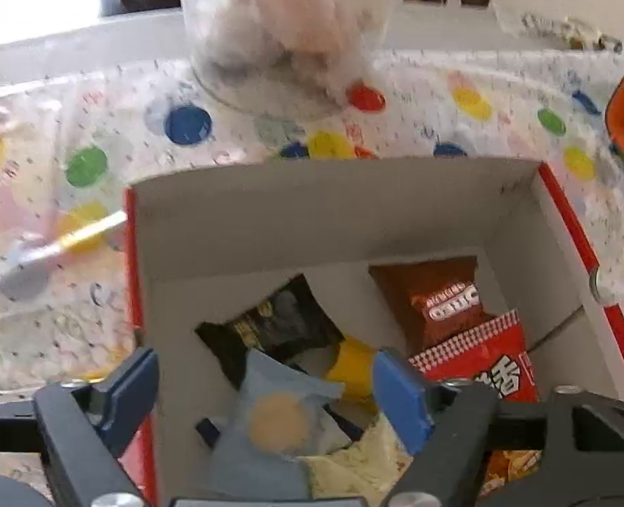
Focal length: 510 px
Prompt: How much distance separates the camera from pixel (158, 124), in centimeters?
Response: Roughly 42.7 centimeters.

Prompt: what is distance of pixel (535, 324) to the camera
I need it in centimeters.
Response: About 34.8 centimeters.

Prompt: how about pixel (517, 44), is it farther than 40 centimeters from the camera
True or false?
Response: true

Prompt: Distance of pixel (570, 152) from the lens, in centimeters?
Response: It's about 50.9 centimeters away.

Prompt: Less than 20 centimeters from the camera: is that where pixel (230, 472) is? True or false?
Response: false

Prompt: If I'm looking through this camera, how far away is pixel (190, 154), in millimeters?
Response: Approximately 415 millimeters.

